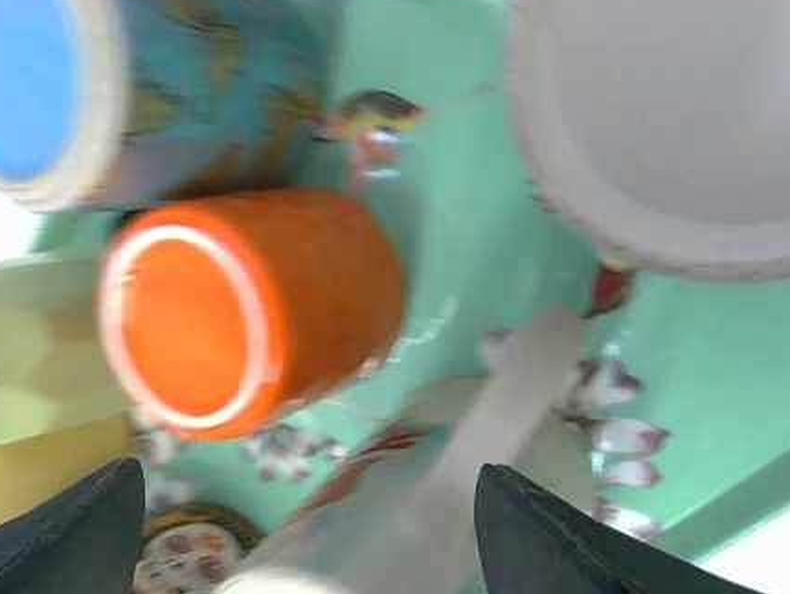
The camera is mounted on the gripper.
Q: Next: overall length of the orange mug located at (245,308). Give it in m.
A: About 0.115 m.
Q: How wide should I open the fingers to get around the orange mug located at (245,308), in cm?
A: Best guess: 7.6 cm.
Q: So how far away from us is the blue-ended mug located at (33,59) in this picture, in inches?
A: 8.1 in, roughly.
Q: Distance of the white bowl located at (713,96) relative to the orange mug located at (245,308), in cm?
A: Around 14.7 cm.
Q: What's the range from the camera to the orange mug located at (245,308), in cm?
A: That's 22.7 cm.
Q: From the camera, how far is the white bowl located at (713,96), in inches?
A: Its depth is about 4.3 in.
